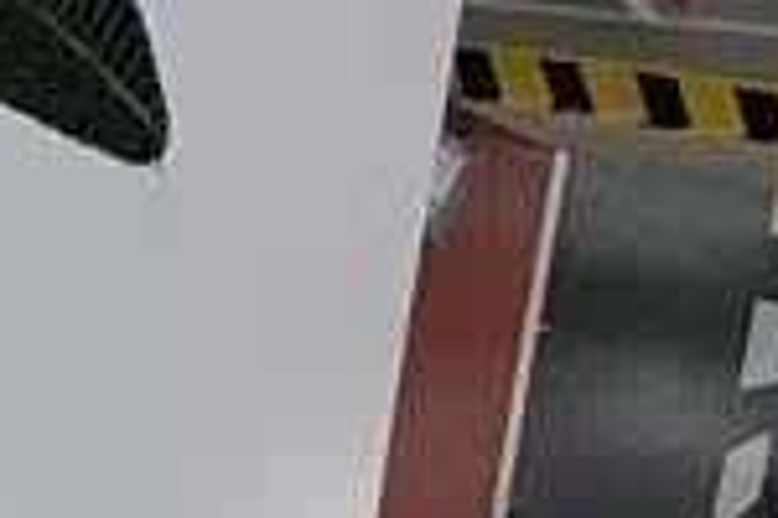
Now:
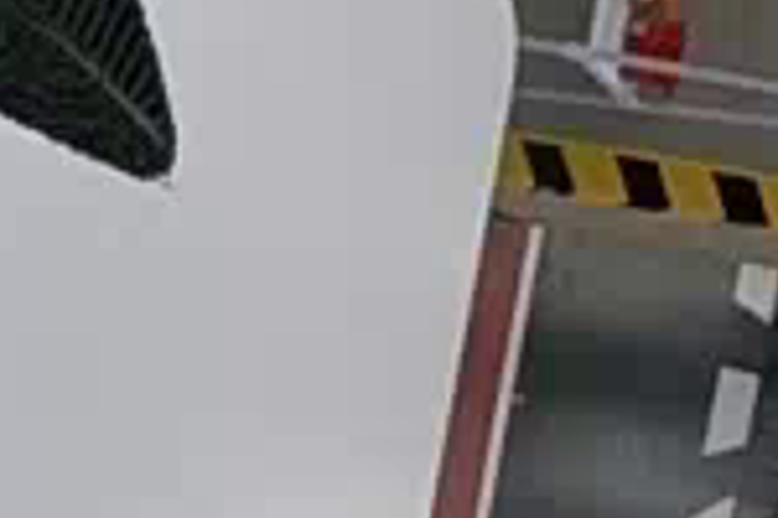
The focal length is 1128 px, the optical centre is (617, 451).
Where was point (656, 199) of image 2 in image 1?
[676, 116]
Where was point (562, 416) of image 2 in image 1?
[591, 349]
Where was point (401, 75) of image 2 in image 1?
out of view
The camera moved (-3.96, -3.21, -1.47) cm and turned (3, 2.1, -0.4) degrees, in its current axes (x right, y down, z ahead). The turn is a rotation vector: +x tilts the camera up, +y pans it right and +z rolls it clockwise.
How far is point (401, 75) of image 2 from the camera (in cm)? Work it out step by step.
In image 1: out of view, so can't triangulate
Depth ~ 47.8 cm
